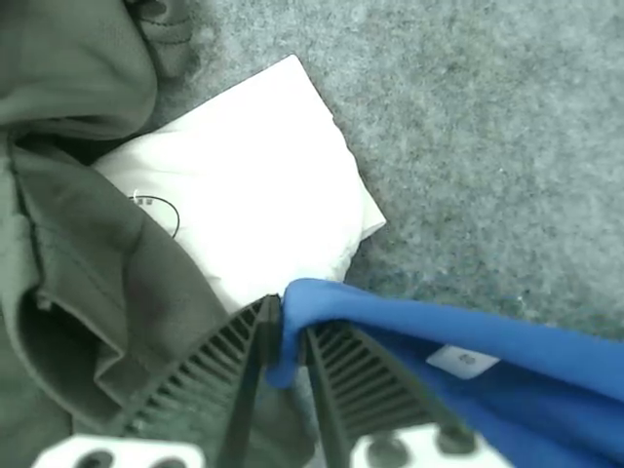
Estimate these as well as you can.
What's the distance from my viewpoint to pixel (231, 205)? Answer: around 144 mm
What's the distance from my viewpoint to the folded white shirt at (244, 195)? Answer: around 145 mm
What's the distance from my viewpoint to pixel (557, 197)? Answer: around 160 mm
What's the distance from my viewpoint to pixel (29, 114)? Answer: around 109 mm
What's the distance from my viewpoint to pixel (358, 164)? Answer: around 160 mm
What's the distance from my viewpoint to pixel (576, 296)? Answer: around 156 mm
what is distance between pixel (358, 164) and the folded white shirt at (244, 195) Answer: around 44 mm
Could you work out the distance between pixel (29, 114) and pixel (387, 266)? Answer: around 115 mm
